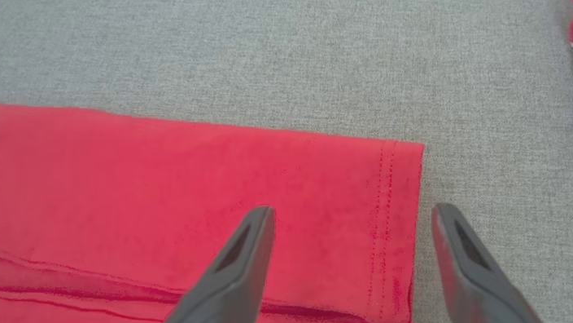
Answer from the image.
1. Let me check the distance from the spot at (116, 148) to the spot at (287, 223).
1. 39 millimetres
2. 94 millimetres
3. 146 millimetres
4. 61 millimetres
2.
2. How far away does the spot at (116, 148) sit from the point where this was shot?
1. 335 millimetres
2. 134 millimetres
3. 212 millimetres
3.
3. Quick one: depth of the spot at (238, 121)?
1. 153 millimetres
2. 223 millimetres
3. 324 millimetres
2.
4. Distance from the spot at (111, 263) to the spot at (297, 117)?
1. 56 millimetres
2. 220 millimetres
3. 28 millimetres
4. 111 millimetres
4.
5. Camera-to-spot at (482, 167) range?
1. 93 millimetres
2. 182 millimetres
2.
